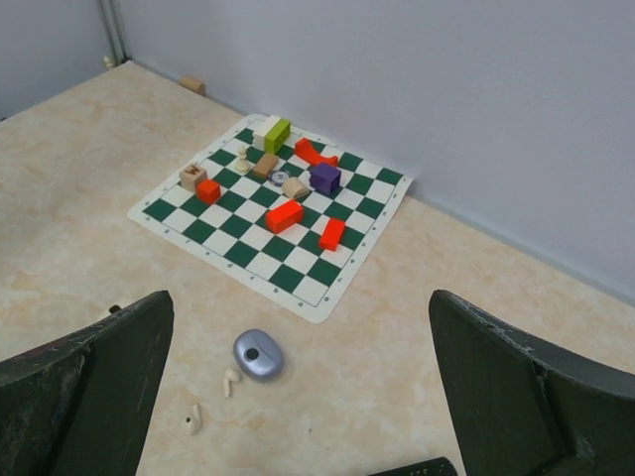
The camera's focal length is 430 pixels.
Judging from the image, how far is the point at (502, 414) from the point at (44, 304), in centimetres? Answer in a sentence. The point at (502, 414) and the point at (44, 304) are 57.0 cm apart.
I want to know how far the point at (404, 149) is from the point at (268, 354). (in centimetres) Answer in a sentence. distance from the point at (404, 149) to the point at (268, 354) is roughly 40.1 cm
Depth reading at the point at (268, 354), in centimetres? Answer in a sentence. The z-distance from the camera to the point at (268, 354) is 47.9 cm.
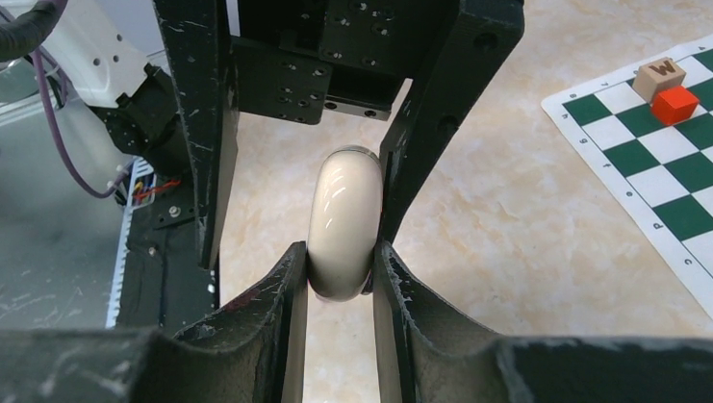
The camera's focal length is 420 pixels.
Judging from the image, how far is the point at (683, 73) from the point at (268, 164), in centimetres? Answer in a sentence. The point at (683, 73) and the point at (268, 164) are 45.9 cm apart.
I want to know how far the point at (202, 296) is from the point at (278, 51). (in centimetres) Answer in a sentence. distance from the point at (202, 296) to the point at (278, 51) is roughly 35.1 cm
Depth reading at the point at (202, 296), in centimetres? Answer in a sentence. The z-distance from the camera to the point at (202, 296) is 44.4 cm.
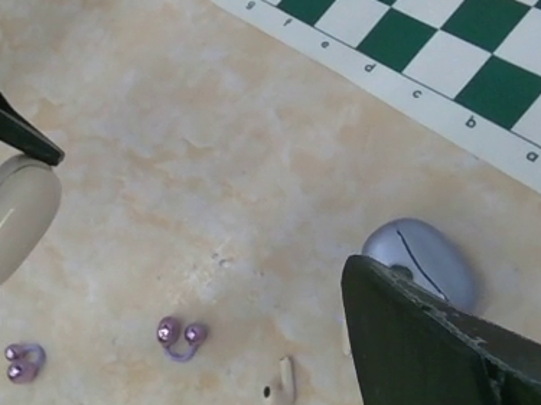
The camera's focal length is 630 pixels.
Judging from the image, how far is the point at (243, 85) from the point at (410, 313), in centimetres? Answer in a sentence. The point at (243, 85) and the point at (410, 313) are 34.5 cm apart.
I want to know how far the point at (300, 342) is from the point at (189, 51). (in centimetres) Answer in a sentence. distance from the point at (300, 342) to the point at (189, 51) is roughly 23.4 cm
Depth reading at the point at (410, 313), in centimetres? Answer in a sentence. The z-distance from the camera to the point at (410, 313) is 11.2 cm.
